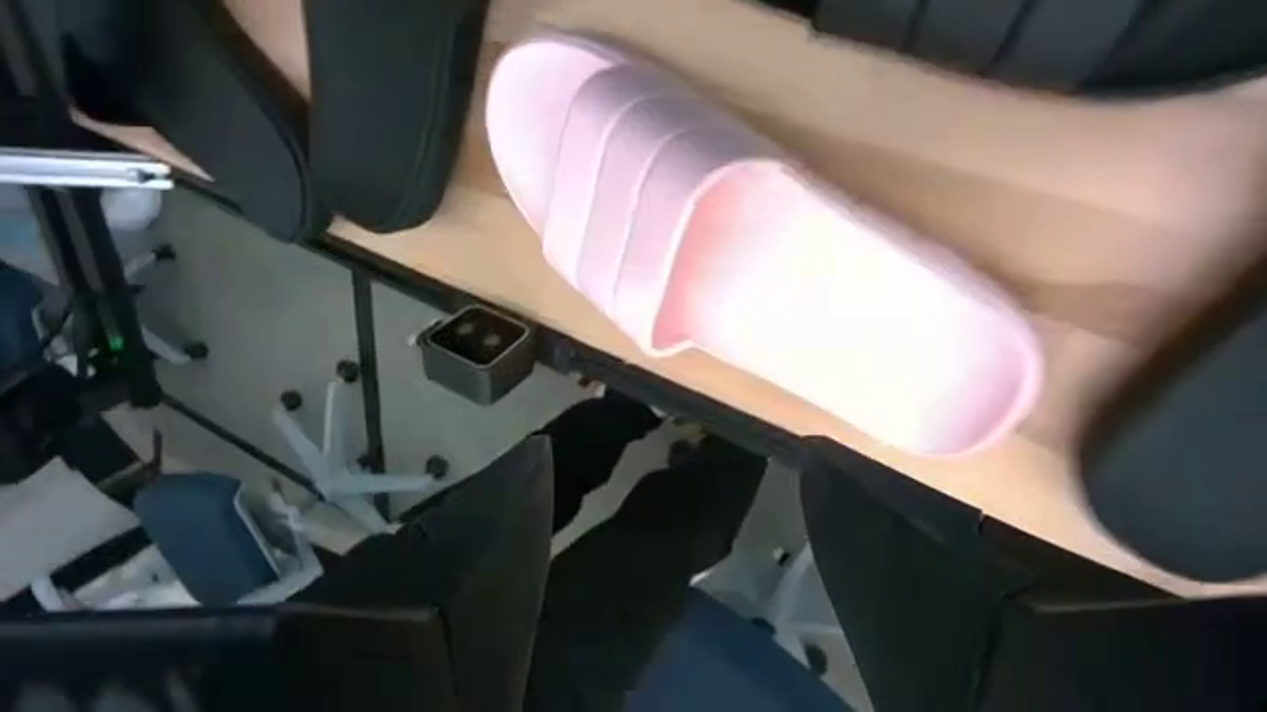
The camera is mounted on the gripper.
(1) Which way does the matte black slide located at [392, 48] slide in the picture if it's pulled away from the pink slide located at [737, 266], left or right?
Options: right | left
Solution: left
(2) If a scanner bar swept this photo starting at its right side, which would it pass over sooner, the matte black slide located at [392, 48] or the pink slide located at [737, 266]?
Options: the matte black slide | the pink slide
Solution: the pink slide
